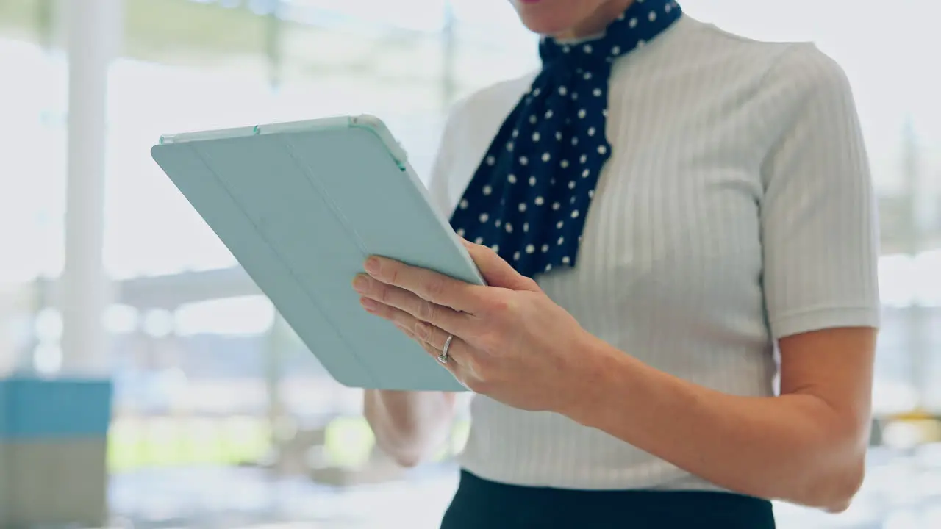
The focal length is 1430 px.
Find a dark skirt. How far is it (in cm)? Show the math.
Position in the image: (600, 508)
Endpoints: (450, 508), (772, 513)
Size in pixels = sqrt((772 - 450)^2 + (513 - 508)^2) = 322 px
Actual size: about 25.6 cm
Depth = focal length * actual size / size in pixels = 1430 * 25.6 / 322 = 113.7 cm
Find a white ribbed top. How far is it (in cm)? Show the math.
Position in the image: (692, 234)
Endpoints: (527, 483), (813, 46)
Size in pixels = sqrt((813 - 527)^2 + (483 - 46)^2) = 522 px
Actual size: about 42.3 cm
Depth = focal length * actual size / size in pixels = 1430 * 42.3 / 522 = 115.9 cm
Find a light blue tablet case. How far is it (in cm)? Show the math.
Position in the image: (323, 231)
Endpoints: (225, 130), (462, 390)
Size in pixels = sqrt((462 - 225)^2 + (390 - 130)^2) = 352 px
Actual size: about 25.0 cm
Depth = focal length * actual size / size in pixels = 1430 * 25.0 / 352 = 101.6 cm
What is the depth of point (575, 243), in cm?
118.8
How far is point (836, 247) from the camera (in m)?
1.120
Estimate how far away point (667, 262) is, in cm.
115.0
